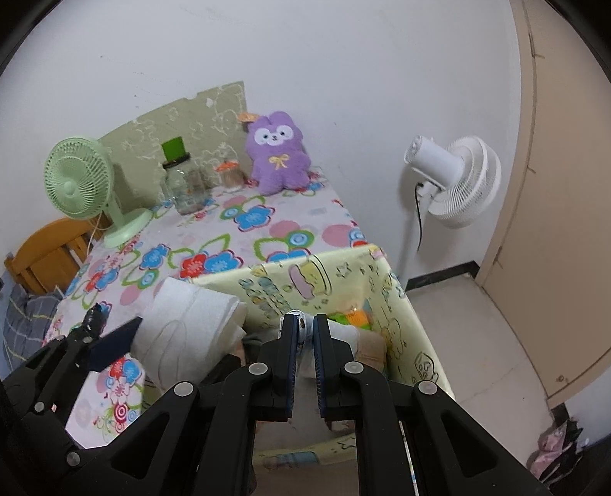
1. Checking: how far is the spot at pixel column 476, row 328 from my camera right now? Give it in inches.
Somewhere near 35.3 in.
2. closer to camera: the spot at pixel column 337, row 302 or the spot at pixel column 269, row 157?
It looks like the spot at pixel column 337, row 302 is nearer.
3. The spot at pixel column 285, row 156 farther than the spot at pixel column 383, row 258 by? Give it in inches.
Estimated 12.4 in.
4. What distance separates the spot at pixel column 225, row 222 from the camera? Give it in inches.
The spot at pixel column 225, row 222 sits about 18.2 in away.
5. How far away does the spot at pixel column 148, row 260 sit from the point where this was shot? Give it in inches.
It's 15.8 in away.
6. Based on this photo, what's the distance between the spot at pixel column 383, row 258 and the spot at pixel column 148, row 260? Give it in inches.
That's roughly 17.0 in.
